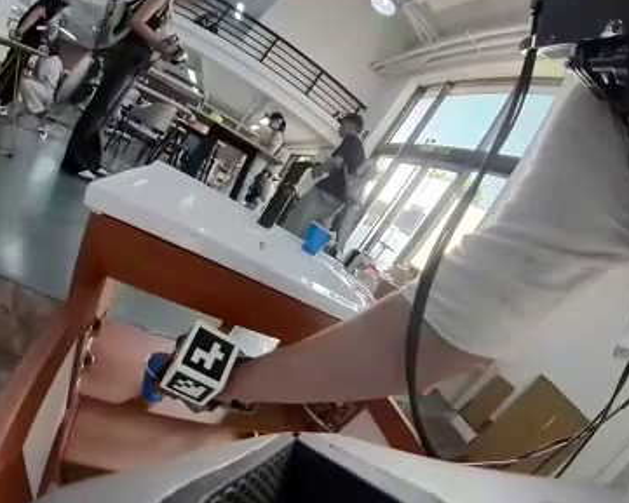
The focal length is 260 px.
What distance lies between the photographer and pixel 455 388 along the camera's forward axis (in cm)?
189.8

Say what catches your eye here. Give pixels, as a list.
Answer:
- cup [155, 373]

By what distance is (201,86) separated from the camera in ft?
16.682

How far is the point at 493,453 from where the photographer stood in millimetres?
1471

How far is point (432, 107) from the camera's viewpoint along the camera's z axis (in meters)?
4.718

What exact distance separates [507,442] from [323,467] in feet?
8.064

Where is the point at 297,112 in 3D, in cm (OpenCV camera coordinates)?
(-35.2, -312.9, 574.8)

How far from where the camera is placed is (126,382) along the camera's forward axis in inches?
15.43

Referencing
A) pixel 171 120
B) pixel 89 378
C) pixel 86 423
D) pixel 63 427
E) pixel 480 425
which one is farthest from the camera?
pixel 171 120

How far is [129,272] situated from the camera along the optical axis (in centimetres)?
27.3

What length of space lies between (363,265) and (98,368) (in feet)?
8.461

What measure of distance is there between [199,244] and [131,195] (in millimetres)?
100

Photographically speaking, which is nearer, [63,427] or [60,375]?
[60,375]

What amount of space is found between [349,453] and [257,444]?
0.035m

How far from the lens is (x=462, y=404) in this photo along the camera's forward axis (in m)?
1.860

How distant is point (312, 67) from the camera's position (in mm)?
5485

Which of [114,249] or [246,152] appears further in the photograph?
[246,152]

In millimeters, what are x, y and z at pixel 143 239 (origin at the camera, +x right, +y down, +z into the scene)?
(-193, -20, 270)
